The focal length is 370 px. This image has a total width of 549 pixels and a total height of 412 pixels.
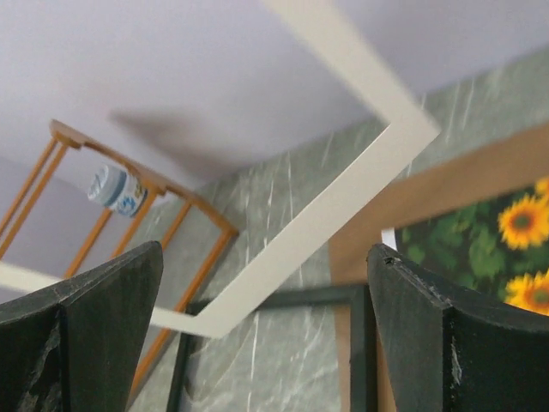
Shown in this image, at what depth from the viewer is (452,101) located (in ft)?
1.571

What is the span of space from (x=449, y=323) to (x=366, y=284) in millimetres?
363

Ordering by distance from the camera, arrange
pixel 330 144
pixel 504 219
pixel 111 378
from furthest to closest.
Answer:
pixel 330 144
pixel 504 219
pixel 111 378

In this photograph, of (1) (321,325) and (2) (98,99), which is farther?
(2) (98,99)

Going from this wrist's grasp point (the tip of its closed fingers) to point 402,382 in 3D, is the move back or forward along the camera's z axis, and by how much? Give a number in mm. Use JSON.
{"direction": "back", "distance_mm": 42}

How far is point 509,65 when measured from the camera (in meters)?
0.444

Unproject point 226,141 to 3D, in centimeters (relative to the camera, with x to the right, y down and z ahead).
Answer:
(-8.5, -11.6, 66.7)

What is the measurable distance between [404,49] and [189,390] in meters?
0.583

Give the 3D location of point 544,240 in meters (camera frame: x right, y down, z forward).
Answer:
(0.257, 0.033, 0.348)

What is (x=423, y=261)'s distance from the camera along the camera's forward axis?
16.47 inches

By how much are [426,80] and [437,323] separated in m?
0.481

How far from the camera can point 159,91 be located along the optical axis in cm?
57.5

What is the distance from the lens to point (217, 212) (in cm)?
71.5

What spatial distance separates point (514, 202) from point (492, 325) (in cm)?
37.8

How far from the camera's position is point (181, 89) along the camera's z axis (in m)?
0.566

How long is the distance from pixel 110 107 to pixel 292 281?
1.372 ft

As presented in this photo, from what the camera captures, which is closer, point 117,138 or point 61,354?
point 61,354

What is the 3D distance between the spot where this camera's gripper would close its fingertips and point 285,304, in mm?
377

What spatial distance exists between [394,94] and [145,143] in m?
0.566

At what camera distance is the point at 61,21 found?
47.6cm

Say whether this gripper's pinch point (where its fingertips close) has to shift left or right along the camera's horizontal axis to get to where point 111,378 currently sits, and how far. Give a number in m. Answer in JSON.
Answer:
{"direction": "left", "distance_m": 0.042}

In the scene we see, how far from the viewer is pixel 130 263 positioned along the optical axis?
11.9 centimetres

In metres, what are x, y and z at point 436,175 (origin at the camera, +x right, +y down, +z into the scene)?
(0.197, -0.037, 0.450)

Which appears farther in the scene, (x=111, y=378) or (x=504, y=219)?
(x=504, y=219)

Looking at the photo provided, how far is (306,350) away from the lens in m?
0.476

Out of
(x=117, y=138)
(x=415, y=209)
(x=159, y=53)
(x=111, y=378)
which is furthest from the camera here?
(x=117, y=138)

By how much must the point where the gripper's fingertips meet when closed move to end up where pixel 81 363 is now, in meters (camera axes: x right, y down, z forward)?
(-0.042, 0.020, -0.060)
